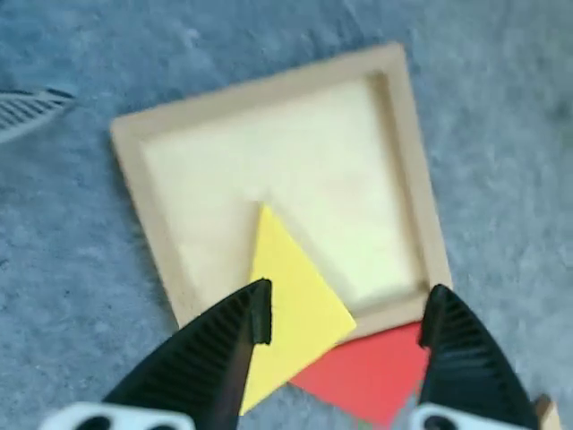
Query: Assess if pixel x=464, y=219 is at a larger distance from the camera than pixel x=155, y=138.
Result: Yes
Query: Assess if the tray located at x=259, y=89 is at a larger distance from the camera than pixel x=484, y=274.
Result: No
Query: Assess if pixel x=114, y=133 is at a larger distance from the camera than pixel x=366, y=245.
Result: No
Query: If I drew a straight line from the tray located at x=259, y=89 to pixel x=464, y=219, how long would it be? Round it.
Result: ~11 cm
